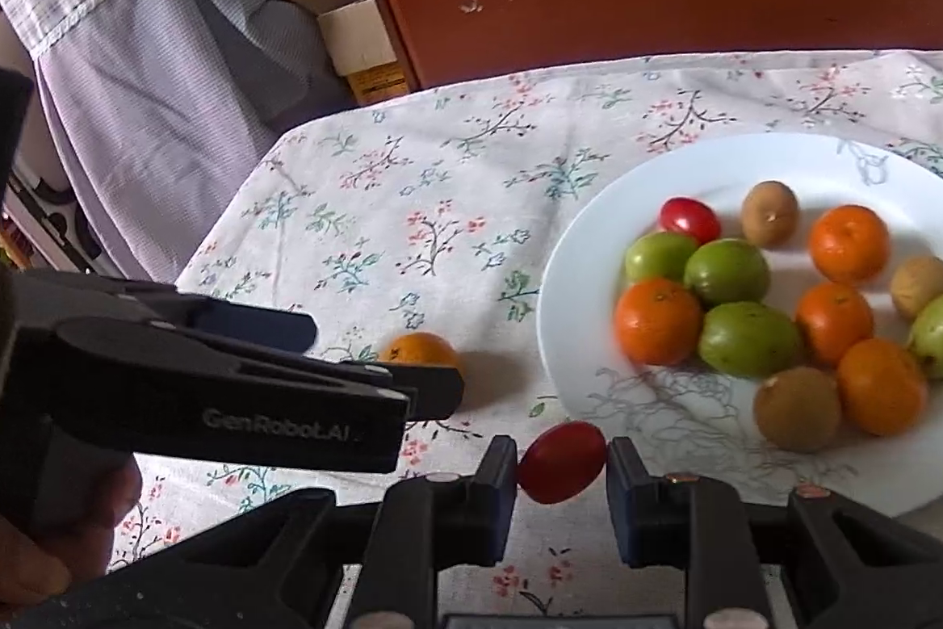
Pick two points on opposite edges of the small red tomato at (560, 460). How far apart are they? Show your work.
True size ~ 1.7 cm
Edge pixels: (539, 436), (586, 489)
Apparent size = sqrt((586 - 539)**2 + (489 - 436)**2) = 71 px
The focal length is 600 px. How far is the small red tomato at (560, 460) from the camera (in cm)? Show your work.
Distance = focal length * true size / apparent size = 600 * 1.7 / 71 = 14.4 cm
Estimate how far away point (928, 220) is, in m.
0.23
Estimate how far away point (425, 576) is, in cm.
6.7
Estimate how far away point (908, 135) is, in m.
0.28
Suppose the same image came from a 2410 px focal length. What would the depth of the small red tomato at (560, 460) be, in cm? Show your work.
Distance = focal length * true size / apparent size = 2410 * 1.7 / 71 = 57.7 cm
